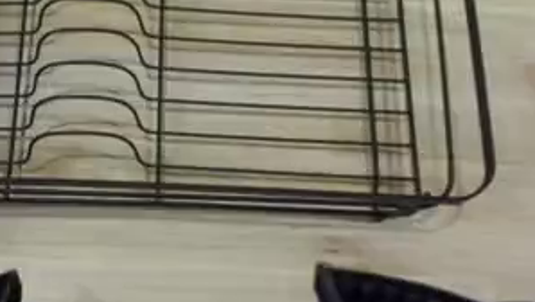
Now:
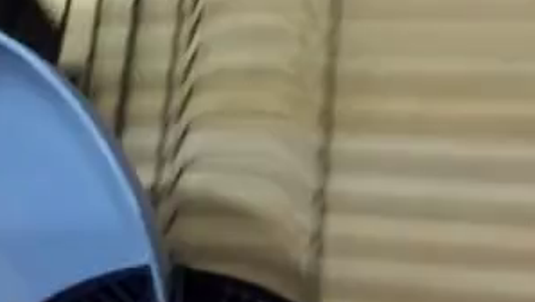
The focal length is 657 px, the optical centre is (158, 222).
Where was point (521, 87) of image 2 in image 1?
[308, 20]
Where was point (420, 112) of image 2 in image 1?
[234, 37]
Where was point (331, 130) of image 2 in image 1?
[163, 50]
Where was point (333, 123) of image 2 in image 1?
[165, 45]
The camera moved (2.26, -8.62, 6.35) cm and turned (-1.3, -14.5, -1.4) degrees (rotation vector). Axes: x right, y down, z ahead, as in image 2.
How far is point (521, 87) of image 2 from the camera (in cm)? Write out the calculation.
Match in image 1: (308, 20)
Lens distortion: small
Corrected for the turn = (308, 20) rotated by (1.3, 14.5, 1.4) degrees = (506, -11)
Disparity in y = -11 - 87 = -98 px
Pixels from centre = -11 - 222 = -233 px
Depth = (focal length * move down - pixels from centre * move ahead) / disparity = (657 * (-8.62) - (-233) * 6.35) / (-98) = (-5663.34 - (-1479.55)) / (-98) = -4183.79 / (-98) = 42.7 cm
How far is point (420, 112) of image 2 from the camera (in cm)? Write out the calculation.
Match in image 1: (234, 37)
Lens distortion: small
Corrected for the turn = (234, 37) rotated by (1.3, 14.5, 1.4) degrees = (418, 12)
Disparity in y = 12 - 112 = -100 px
Pixels from centre = 12 - 222 = -210 px
Depth = (focal length * move down - pixels from centre * move ahead) / disparity = (657 * (-8.62) - (-210) * 6.35) / (-100) = (-5663.34 - (-1333.5)) / (-100) = -4329.84 / (-100) = 43.3 cm
